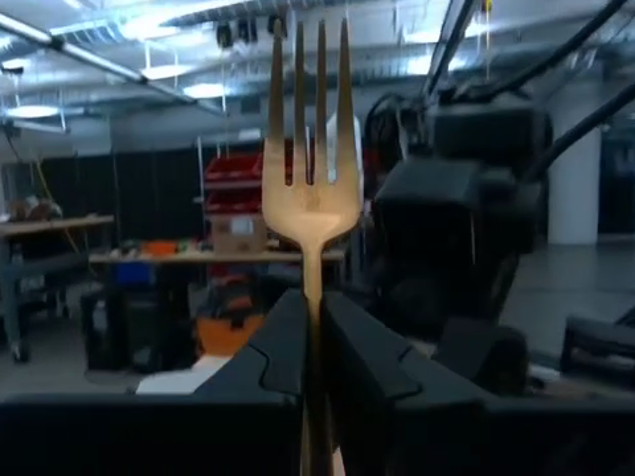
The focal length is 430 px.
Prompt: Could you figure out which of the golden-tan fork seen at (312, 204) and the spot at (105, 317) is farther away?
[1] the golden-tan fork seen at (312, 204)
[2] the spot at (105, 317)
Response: 2

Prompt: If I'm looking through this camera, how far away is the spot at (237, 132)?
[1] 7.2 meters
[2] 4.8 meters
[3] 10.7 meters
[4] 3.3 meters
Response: 2

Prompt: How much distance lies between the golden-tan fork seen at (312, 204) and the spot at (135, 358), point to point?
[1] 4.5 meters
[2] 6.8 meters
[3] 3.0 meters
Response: 3

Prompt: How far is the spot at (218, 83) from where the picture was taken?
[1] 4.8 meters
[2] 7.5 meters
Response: 1

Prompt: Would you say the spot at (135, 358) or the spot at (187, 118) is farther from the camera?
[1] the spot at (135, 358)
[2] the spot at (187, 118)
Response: 2

